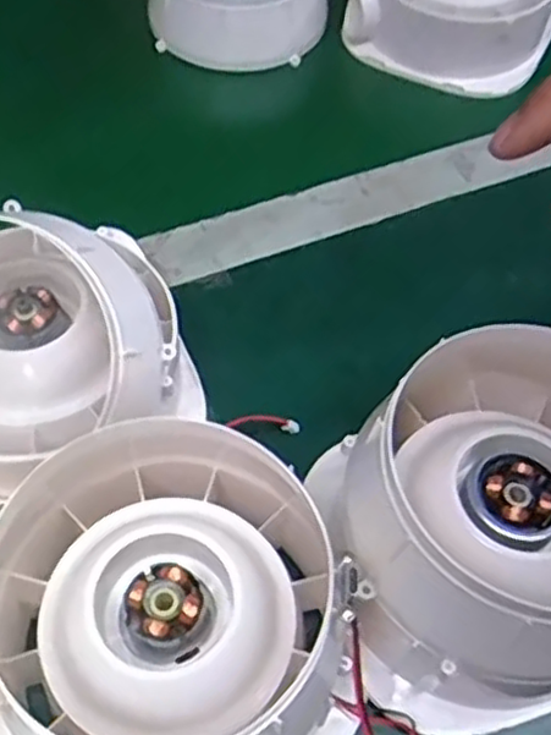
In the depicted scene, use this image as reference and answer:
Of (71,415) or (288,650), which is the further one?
(71,415)

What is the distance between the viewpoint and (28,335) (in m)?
0.348

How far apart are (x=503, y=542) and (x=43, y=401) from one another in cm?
19.4

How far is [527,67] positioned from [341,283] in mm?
229

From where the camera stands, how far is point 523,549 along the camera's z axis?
298 mm

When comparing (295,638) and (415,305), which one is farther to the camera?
(415,305)

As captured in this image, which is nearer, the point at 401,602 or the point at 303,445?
the point at 401,602

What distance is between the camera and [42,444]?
1.135 ft

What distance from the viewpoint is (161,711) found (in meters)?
0.275

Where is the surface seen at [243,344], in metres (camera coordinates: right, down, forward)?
(-0.017, -0.012, 0.434)

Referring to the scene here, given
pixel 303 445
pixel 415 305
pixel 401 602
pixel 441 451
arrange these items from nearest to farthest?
1. pixel 401 602
2. pixel 441 451
3. pixel 303 445
4. pixel 415 305

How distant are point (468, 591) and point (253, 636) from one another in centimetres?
8.0

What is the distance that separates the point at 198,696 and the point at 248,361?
190 mm

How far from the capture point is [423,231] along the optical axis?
463mm

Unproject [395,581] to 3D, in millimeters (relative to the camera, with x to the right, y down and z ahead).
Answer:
(42, 76, 288)

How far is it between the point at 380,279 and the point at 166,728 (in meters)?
0.267

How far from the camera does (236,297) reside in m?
0.445

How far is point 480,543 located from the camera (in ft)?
0.975

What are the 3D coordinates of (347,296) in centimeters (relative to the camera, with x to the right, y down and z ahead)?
(4.0, -3.9, 45.2)

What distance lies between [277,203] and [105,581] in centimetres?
25.9

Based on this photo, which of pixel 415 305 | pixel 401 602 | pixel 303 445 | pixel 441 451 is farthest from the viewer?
pixel 415 305

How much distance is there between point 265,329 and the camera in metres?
0.439

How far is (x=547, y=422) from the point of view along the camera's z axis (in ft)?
1.159
